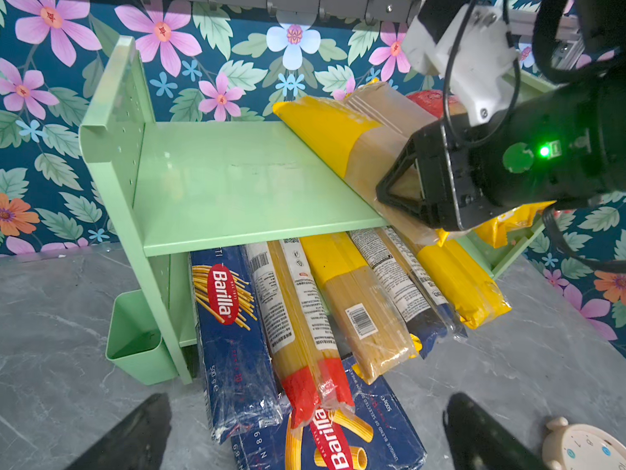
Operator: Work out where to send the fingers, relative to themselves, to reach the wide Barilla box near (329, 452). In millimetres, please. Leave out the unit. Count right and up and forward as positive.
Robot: [+25, -259, +133]
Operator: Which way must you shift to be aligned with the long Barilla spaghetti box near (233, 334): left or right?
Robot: left
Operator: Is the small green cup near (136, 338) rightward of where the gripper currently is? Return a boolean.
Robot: false
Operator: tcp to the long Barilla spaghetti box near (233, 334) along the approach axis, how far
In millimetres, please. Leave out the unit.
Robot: 166
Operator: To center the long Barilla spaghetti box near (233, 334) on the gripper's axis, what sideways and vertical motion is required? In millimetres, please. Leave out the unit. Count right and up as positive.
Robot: [-77, -120]
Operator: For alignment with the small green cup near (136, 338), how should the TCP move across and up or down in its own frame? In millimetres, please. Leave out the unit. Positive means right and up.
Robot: [-245, -203]
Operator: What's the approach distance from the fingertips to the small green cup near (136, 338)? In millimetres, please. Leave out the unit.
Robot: 251
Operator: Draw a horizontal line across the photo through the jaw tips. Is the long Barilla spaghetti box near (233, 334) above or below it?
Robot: above
